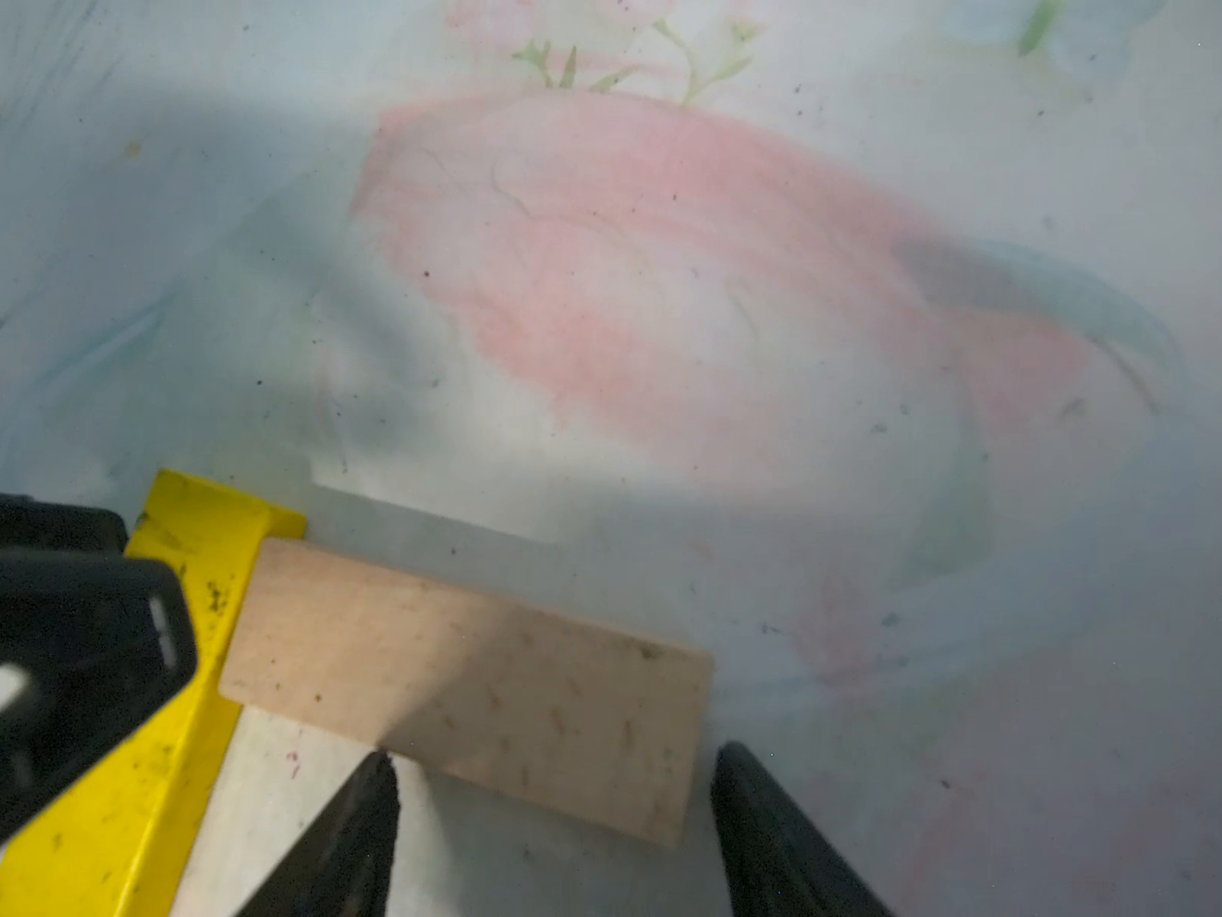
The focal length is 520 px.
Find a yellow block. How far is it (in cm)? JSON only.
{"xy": [94, 861], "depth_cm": 9.8}
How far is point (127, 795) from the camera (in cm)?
9.9
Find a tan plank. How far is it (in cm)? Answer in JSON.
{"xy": [542, 704], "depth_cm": 9.1}
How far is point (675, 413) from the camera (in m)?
0.113
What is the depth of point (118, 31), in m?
0.160
